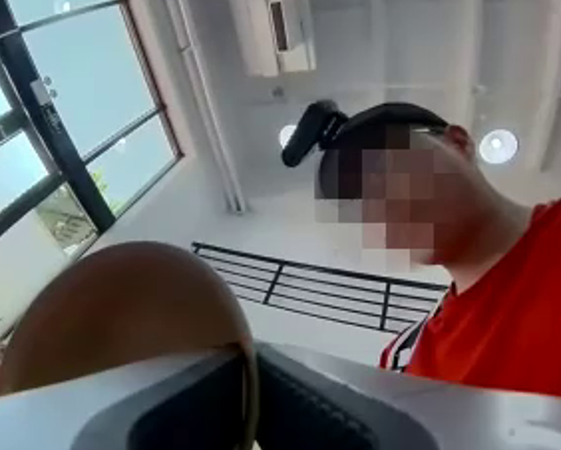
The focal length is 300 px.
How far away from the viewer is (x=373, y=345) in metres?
3.40

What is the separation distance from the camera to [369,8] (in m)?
3.85

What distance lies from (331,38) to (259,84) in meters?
1.40

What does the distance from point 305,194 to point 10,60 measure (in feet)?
16.45

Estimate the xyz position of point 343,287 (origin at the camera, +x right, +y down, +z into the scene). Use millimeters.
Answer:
(855, 855, 4086)

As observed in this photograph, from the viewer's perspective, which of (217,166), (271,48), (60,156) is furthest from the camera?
(217,166)

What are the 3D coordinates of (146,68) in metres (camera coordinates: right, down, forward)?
(-1.945, -2.297, 3.800)

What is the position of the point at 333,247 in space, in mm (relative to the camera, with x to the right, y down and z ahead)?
(818, 358, 4684)

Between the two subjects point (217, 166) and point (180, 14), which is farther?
point (217, 166)

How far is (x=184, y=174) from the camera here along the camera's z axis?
4.67 m

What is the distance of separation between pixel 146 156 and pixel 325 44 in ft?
11.00

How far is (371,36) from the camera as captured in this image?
13.538 ft

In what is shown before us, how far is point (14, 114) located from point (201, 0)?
3.27 metres

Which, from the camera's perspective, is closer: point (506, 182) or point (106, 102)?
point (106, 102)

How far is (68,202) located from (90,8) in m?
2.45

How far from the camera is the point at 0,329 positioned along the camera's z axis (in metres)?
2.38

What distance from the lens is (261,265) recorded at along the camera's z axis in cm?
463.3

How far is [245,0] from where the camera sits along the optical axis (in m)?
3.46

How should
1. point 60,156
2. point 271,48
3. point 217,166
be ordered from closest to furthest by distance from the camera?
1. point 60,156
2. point 271,48
3. point 217,166

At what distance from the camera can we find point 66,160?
2.89 meters

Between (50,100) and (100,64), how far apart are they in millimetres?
920

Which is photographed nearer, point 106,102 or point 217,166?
point 106,102

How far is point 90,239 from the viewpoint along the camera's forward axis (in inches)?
134.58
